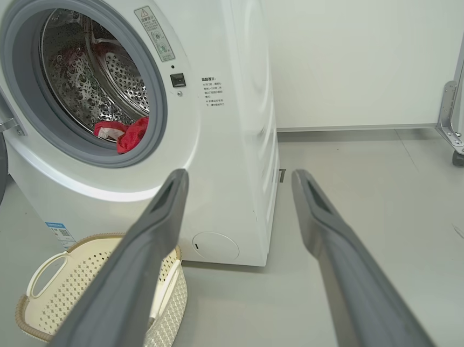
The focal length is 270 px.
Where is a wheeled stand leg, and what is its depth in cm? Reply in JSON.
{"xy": [443, 127], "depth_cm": 93.5}
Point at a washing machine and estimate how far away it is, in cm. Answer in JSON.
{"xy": [72, 44], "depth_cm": 64.0}
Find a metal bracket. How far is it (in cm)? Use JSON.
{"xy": [7, 121], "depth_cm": 53.6}
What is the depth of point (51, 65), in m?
0.57
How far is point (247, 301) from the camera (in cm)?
58.7
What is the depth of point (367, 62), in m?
0.88
